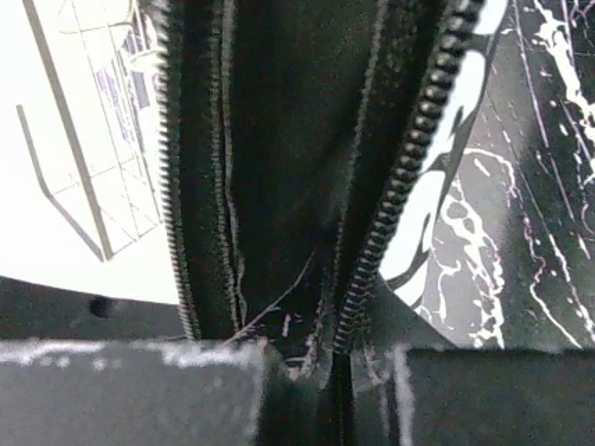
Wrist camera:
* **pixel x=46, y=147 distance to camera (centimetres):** 75
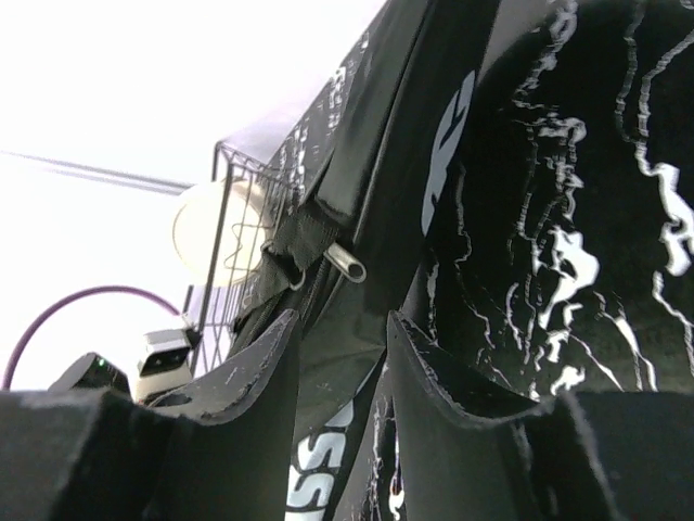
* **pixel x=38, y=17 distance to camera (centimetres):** 52
